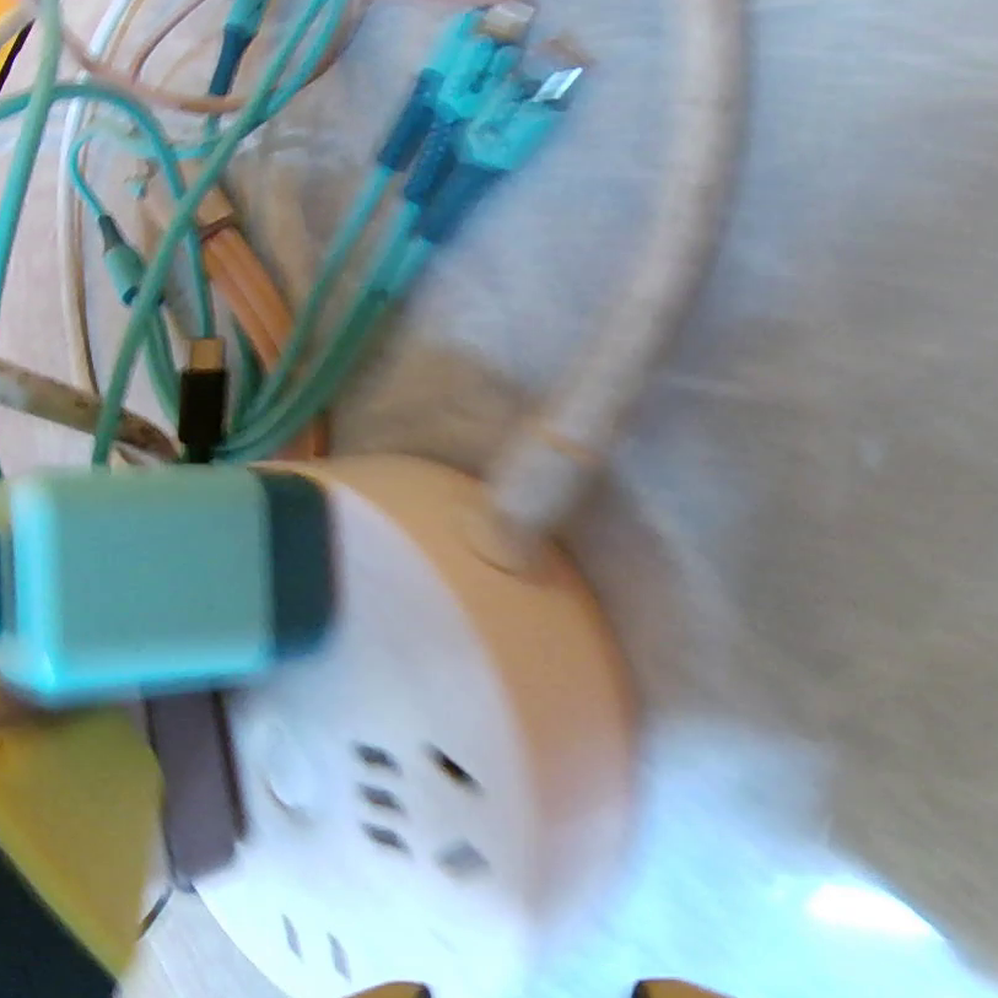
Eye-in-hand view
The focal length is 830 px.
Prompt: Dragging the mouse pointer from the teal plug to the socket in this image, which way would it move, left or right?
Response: right

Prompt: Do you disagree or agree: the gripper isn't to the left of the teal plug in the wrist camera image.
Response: agree

